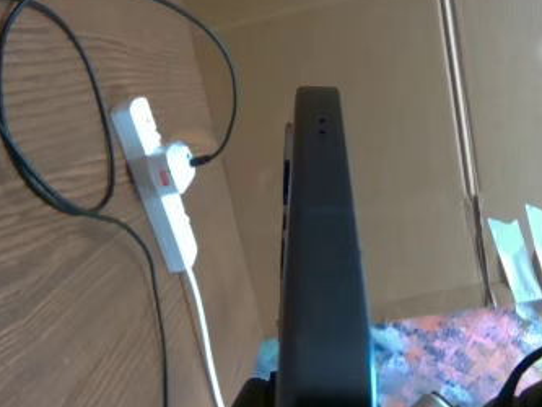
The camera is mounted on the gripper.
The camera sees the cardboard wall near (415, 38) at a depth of 35.8 inches.
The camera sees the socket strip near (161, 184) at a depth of 22.8 inches.
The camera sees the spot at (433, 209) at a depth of 38.3 inches.
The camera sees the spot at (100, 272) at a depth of 19.0 inches.
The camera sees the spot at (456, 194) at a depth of 37.8 inches.
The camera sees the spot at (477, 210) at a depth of 37.9 inches.
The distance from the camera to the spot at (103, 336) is 18.2 inches.
